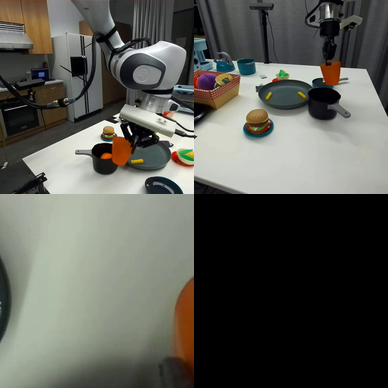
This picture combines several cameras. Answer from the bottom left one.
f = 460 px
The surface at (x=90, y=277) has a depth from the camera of 29.4 centimetres.
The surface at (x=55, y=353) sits 30.0 centimetres from the camera.
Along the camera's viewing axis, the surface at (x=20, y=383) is 29.8 centimetres out.
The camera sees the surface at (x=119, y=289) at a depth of 30.1 centimetres.
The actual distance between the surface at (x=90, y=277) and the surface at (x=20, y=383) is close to 8.3 centimetres.
